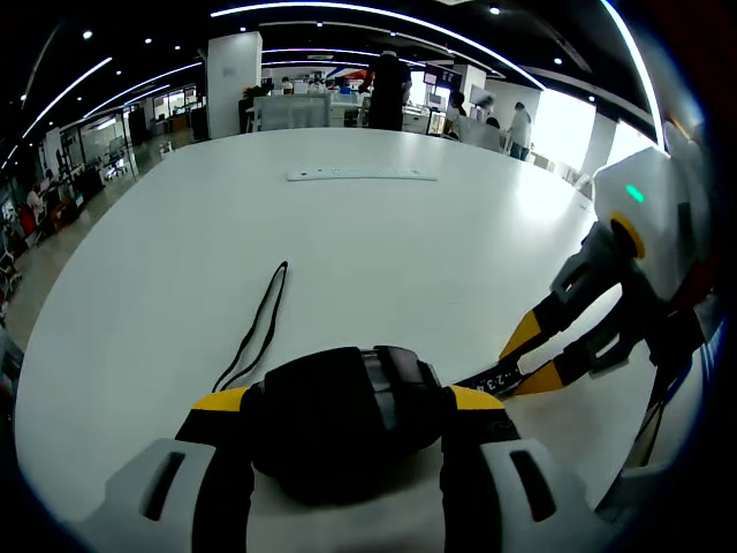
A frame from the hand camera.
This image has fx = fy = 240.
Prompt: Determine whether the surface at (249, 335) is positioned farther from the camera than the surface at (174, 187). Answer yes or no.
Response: no

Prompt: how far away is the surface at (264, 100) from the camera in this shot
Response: Roughly 45.3 inches.

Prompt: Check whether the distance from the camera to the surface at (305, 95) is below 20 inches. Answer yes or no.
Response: no

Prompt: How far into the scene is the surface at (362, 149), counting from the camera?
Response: About 22.7 inches.

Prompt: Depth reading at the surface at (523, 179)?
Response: 27.2 inches or so.

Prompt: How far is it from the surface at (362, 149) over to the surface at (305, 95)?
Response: I get 44.4 inches.

